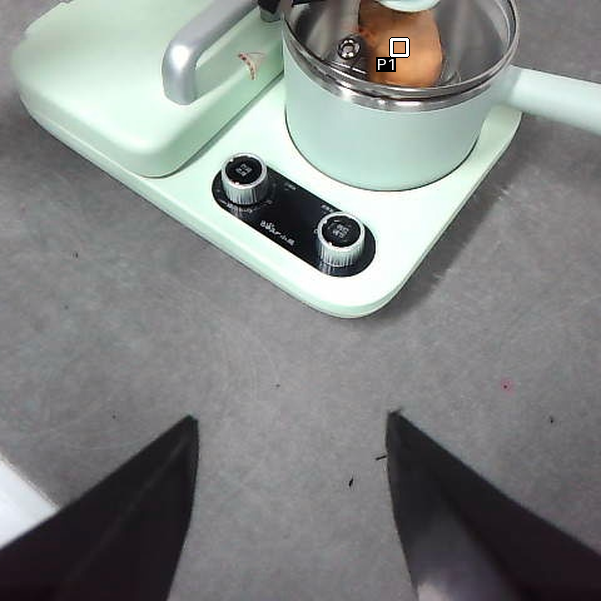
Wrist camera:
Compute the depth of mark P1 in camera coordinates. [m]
approximately 0.369 meters
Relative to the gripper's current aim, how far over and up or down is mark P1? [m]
right 0.071 meters, then up 0.091 meters
